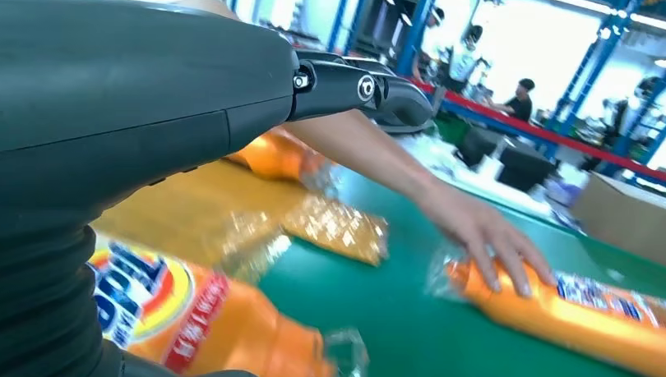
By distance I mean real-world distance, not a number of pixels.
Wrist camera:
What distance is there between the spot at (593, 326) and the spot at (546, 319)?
approx. 4.3 cm

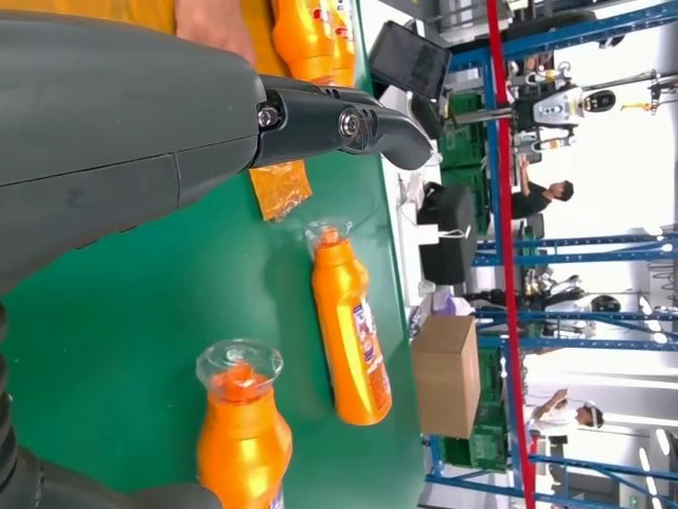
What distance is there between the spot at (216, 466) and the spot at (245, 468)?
approx. 2.5 cm

